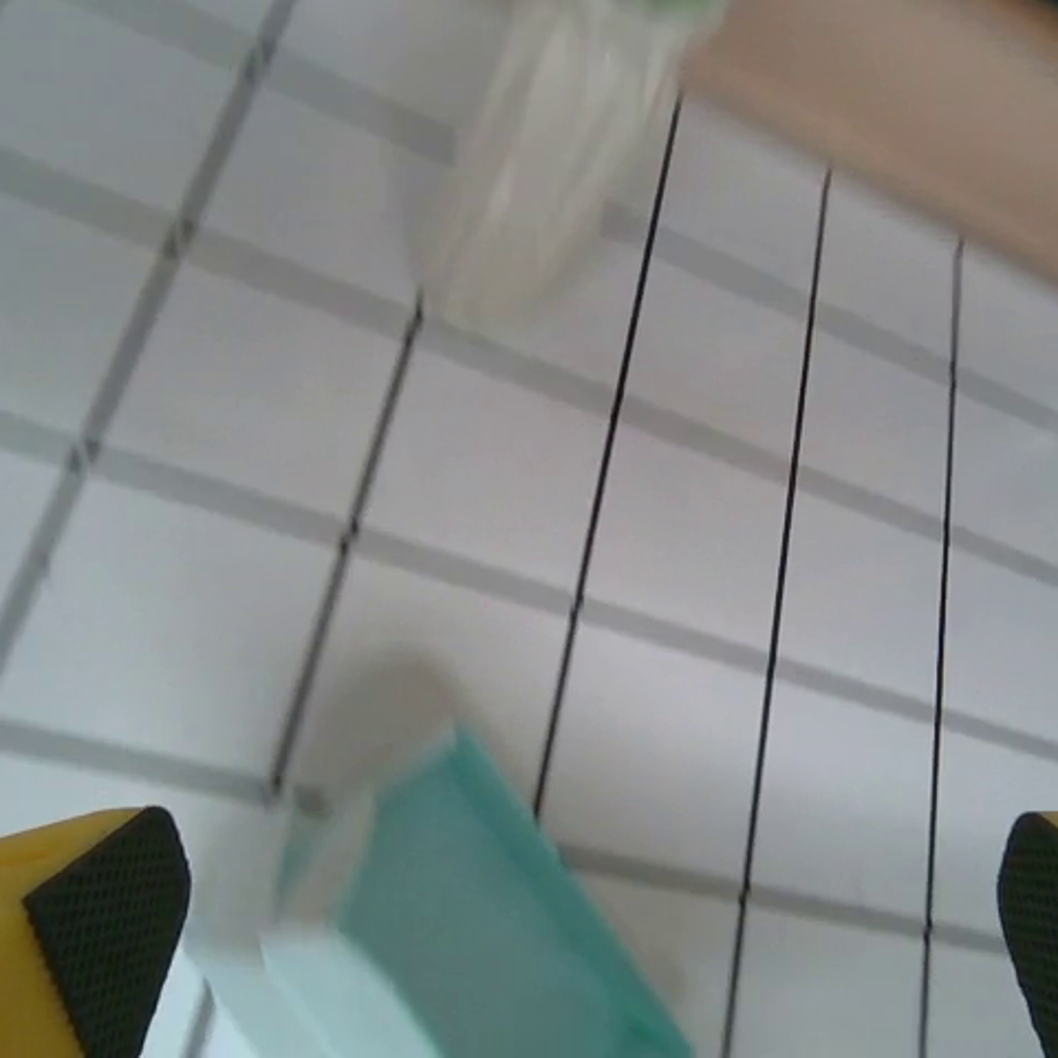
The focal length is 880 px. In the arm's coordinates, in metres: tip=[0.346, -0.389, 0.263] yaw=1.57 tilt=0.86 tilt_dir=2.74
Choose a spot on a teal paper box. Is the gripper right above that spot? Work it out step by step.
Teal paper box: at (477, 937)
Spot straight below the gripper: (300, 826)
Error right in the picture ≈ 0.067 m
Error up in the picture ≈ -0.041 m
Picture right, in the arm's axes = (cos(yaw), sin(yaw)) = (cos(1.57), sin(1.57)) = (0.001, 1.000)
Picture up, in the arm's axes = (-sin(yaw), cos(yaw)) = (-1.000, 0.001)
Move = error right × picture right + error up × picture up = 0.067 × (0.001, 1.000) + (-0.041) × (-1.000, 0.001) = (0.041, 0.067) m
Goal = tip + move = (0.346, -0.389) + (0.041, 0.067) = (0.387, -0.322) m
Length of the move = √(0.041² + 0.067²) = 0.079 m
Lined up (within 0.02 m)? 0.079 ≥ 0.02, so no
